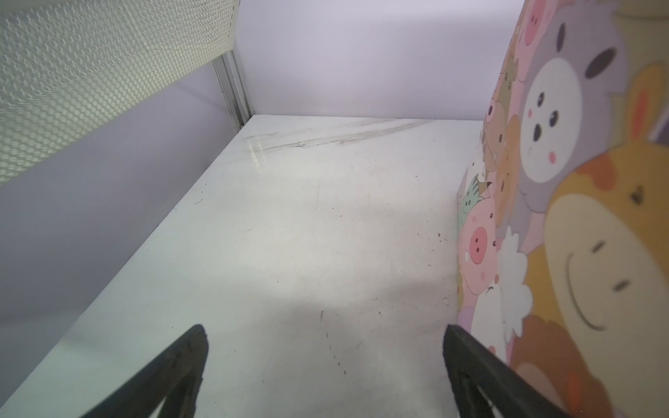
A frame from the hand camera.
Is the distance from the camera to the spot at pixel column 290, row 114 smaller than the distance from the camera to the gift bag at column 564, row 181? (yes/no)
No.

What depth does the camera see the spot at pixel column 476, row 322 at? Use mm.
138 millimetres.

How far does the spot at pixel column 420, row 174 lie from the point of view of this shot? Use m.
0.283 metres.

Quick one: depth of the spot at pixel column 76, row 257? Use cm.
20.8 centimetres.

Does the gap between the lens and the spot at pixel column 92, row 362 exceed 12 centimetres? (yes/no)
Yes.

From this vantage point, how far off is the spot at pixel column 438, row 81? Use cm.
36.1 centimetres.

